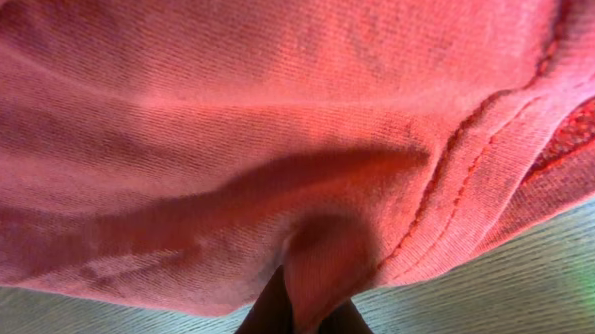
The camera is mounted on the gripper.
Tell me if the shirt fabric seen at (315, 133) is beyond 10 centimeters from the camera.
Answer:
no
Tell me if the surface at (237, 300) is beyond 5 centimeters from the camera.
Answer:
yes
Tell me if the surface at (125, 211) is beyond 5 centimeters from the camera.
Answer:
yes
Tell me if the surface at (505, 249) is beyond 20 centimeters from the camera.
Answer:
no
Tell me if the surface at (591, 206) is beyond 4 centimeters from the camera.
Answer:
yes
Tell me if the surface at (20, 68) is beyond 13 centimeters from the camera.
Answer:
no
